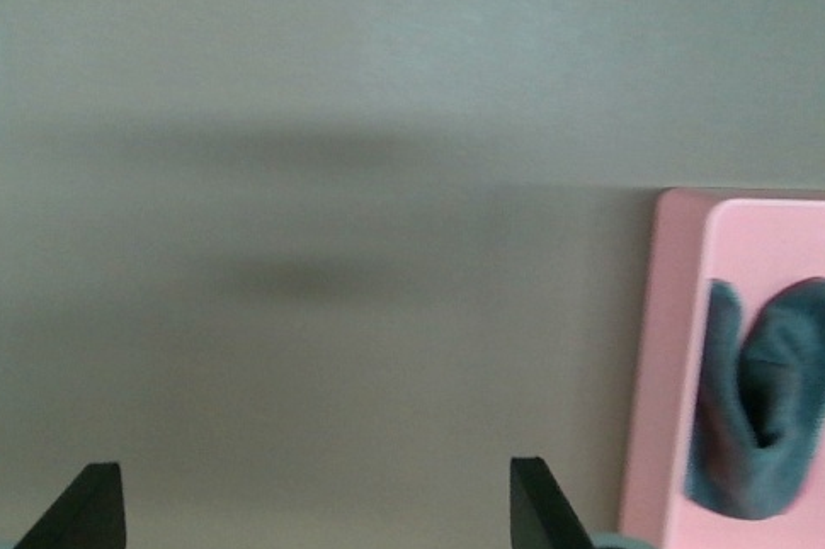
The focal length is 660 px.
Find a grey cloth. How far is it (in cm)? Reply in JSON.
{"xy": [764, 398], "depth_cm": 46.0}
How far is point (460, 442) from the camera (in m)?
0.506
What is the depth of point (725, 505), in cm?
47.9
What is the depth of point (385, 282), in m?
0.483
